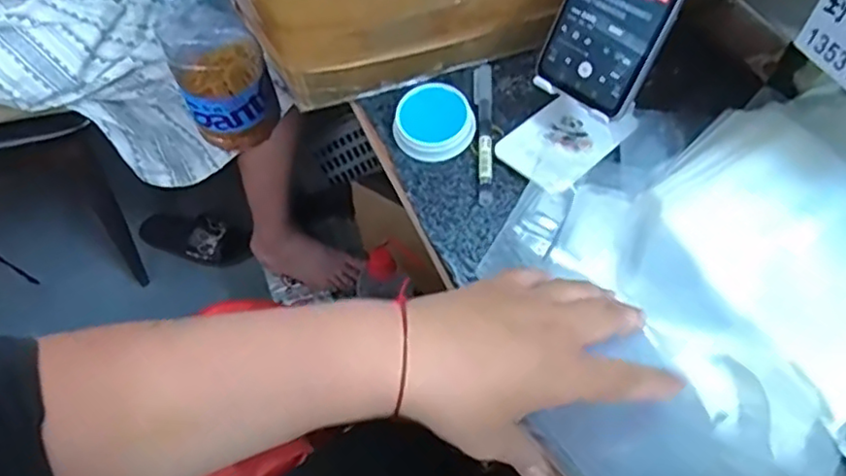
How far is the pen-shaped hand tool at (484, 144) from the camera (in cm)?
51.2
